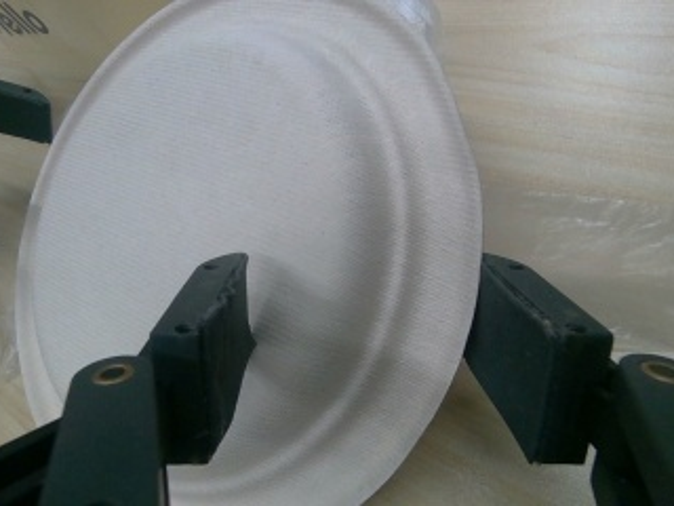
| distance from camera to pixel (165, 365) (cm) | 6.8 |
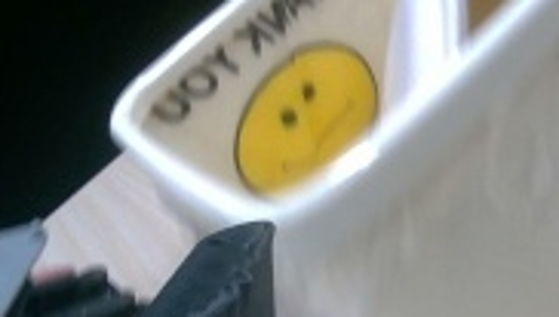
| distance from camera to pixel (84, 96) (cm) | 96.4 |
